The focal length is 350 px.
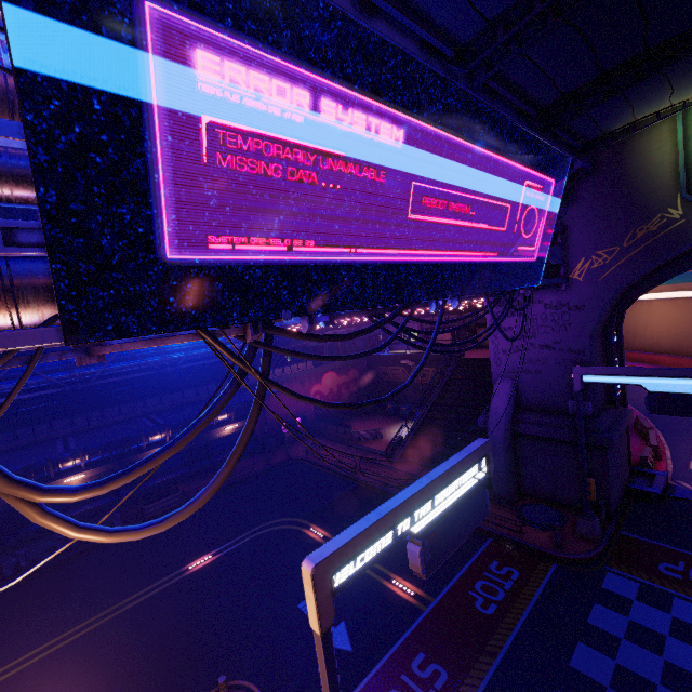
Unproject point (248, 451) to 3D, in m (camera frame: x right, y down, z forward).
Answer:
(-8.28, 8.92, 29.28)

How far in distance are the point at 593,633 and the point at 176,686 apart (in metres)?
13.1

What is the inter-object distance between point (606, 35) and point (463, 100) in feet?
11.1

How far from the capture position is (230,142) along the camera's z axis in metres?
4.39

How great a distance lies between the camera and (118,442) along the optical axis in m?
23.3

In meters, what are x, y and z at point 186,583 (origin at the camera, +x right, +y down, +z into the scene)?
(-7.09, 10.56, 15.39)

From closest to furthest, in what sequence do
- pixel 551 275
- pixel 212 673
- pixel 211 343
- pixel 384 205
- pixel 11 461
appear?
pixel 211 343
pixel 384 205
pixel 212 673
pixel 551 275
pixel 11 461

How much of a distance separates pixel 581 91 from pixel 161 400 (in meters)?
27.4

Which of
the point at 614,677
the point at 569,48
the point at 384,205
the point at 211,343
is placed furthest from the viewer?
the point at 614,677

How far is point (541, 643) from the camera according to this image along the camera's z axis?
10664 millimetres

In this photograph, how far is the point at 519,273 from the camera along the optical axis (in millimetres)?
11500

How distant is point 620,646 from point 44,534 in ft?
92.5

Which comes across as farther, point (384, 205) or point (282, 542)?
point (282, 542)

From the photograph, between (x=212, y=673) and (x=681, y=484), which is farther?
(x=681, y=484)

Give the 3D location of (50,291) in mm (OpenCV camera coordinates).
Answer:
(-3579, -661, 4188)

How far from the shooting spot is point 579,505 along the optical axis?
53.6ft

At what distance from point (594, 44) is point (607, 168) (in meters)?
8.26

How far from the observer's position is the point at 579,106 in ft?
31.5

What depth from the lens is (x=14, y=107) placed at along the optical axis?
4355mm

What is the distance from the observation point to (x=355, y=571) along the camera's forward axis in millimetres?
5316

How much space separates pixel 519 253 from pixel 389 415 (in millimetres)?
25430

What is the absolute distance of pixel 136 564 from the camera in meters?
17.1

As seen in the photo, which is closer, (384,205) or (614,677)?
(384,205)
